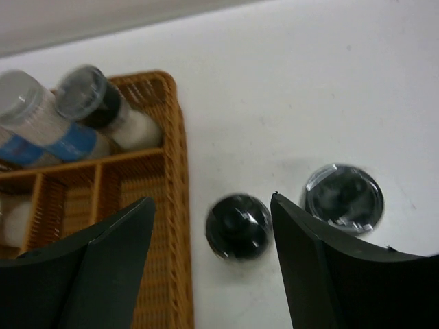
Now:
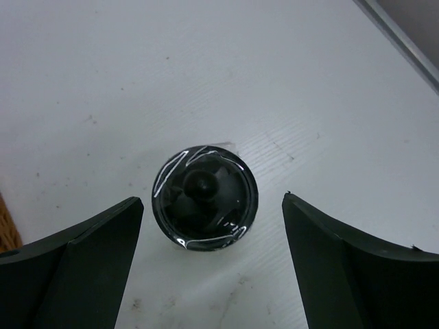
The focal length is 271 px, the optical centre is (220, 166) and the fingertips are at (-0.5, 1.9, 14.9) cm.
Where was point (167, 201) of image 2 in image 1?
[317, 195]
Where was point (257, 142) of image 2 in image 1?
[384, 184]
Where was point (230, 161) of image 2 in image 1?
[367, 181]
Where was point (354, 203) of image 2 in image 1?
out of view
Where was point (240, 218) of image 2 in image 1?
[365, 220]
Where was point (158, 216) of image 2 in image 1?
[306, 202]
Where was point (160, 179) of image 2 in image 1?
[312, 179]
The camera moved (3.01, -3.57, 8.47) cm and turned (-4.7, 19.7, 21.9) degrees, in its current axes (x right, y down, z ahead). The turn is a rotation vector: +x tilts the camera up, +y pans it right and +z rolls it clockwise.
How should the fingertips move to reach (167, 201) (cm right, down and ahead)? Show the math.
Match in image 1: (317, 195)
Lens distortion: small
Corrected for the turn = (317, 195) rotated by (4.7, -19.7, -21.9) degrees = (221, 153)
Parallax in x = 221 - 167 = 54 px
Pixels from centre = 221 - 220 = 1 px
Depth = (focal length · move right - pixels from centre · move ahead) / parallax = (271 · 3.01 - 1 · 8.47) / 54 = (815.71 - 8.47) / 54 = 807.24 / 54 = 14.9 cm
Right of the camera = (x - centre x) · depth / focal length = (167 - 220) · 14.9 / 271 = -2.9 cm
Down from the camera = (y - centre y) · depth / focal length = (201 - 166) · 14.9 / 271 = 1.9 cm
From the fingertips = (right, down, depth) - fingertips = (-2.9, 1.9, 14.9) - (-0.5, 1.9, 14.9) = (-2.4, 0.0, 0.0) cm
Between the fingers? maybe
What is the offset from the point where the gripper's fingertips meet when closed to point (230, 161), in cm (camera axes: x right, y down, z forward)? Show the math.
Match in image 1: (367, 181)
Lens distortion: small
Corrected for the turn = (367, 181) rotated by (4.7, -19.7, -21.9) degrees = (256, 125)
Parallax in y = 125 - 161 = -36 px
Pixels from centre = 125 - 166 = -41 px
Depth = (focal length · move down - pixels from centre · move ahead) / parallax = (271 · (-3.57) - (-41) · 8.47) / (-36) = (-967.47 - (-347.27)) / (-36) = -620.2 / (-36) = 17.2 cm
Right of the camera = (x - centre x) · depth / focal length = (230 - 220) · 17.2 / 271 = 0.6 cm
Down from the camera = (y - centre y) · depth / focal length = (161 - 166) · 17.2 / 271 = -0.3 cm
From the fingertips = (right, down, depth) - fingertips = (0.6, -0.3, 17.2) - (-0.5, 1.9, 14.9) = (1.1, -2.2, 2.3) cm
Between the fingers? no
